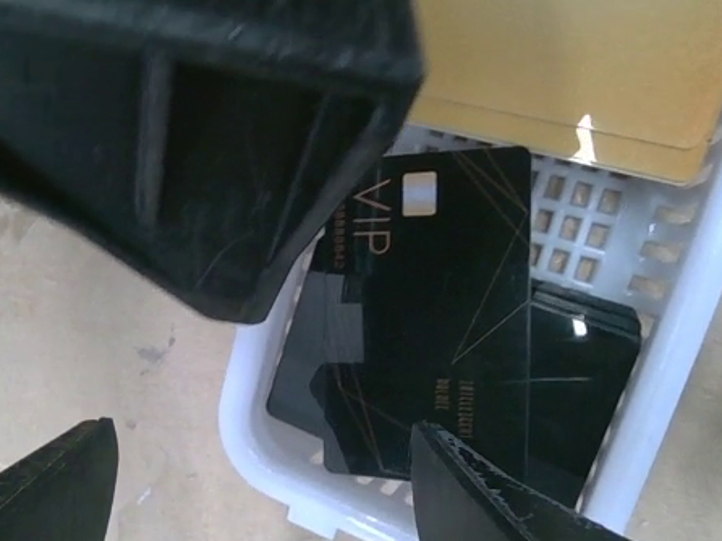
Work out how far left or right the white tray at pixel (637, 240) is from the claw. 100 mm right
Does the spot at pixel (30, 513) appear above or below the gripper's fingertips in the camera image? below
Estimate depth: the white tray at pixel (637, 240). 187 mm
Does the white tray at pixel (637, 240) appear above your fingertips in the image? yes
